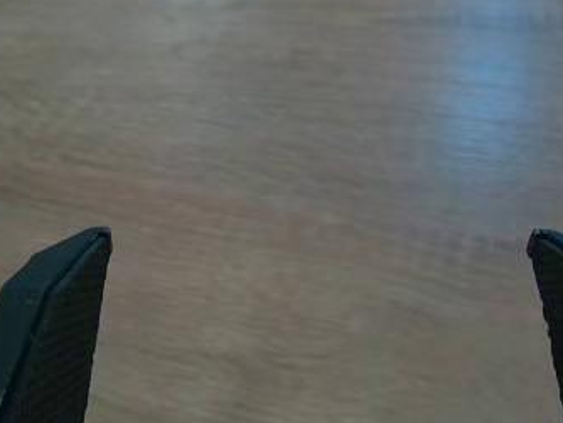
Q1. Going by depth from the camera, is the spot at pixel (x=88, y=2) the nearer one relative to the spot at pixel (x=71, y=401)?
A1. nope

Q2. The spot at pixel (x=272, y=290) and the spot at pixel (x=37, y=51): which of them is farther from the lens? Reply in plain English.
A2. The spot at pixel (x=37, y=51) is the farther one.

Q3. If I'm looking through this camera, how far away is the spot at pixel (x=516, y=208)? Roughly is fine. Reply in plain English.
A3. Estimated at 0.28 metres.

Q4. Estimate the camera's range to the spot at pixel (x=440, y=204). Roughly is fine. Reply in plain English.
A4. Roughly 0.28 metres from the viewpoint.

Q5. How far is it from the spot at pixel (x=385, y=196) over to the spot at pixel (x=440, y=204)? Roughly is fine. Reply in plain English.
A5. Around 0.02 metres.

Q6. If I'm looking through this camera, how far away is the spot at pixel (x=385, y=196)? Roughly is fine. Reply in plain English.
A6. Around 0.28 metres.

Q7. how far the spot at pixel (x=272, y=290) from the spot at pixel (x=516, y=208)
Roughly is fine. Reply in plain English.
A7. My estimate is 0.10 metres.

Q8. distance from the spot at pixel (x=37, y=51) to the spot at pixel (x=71, y=401)? Roughly is fine. Reply in plain English.
A8. Around 0.36 metres, point to point.

